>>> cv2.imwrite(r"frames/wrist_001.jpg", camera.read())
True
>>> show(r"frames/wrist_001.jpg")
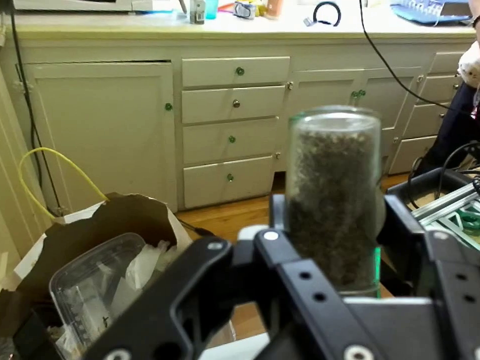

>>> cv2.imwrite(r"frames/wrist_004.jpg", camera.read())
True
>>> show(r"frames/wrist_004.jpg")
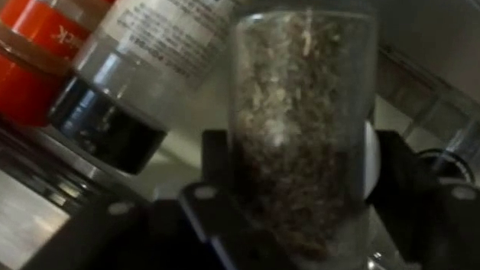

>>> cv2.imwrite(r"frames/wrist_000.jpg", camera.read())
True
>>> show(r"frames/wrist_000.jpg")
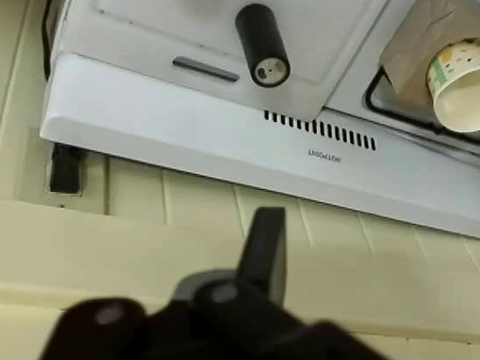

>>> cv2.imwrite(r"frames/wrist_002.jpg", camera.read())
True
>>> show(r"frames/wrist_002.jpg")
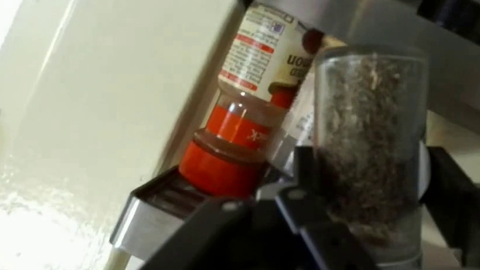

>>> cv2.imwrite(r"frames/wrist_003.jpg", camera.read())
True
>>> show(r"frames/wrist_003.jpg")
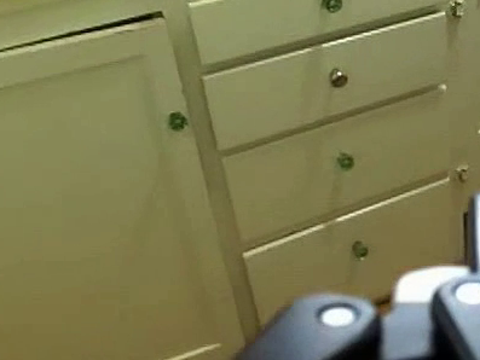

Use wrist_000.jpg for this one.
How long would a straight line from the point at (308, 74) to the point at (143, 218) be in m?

0.24 metres

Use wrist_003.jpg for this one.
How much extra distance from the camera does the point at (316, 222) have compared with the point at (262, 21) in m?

0.25 metres

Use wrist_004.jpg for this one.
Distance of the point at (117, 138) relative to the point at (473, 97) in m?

0.12 metres

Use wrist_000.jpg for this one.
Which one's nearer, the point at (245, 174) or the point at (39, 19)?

The point at (245, 174)

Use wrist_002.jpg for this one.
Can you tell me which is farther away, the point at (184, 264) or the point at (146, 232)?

The point at (146, 232)

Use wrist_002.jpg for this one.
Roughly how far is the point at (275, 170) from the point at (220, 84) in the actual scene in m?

0.06 metres

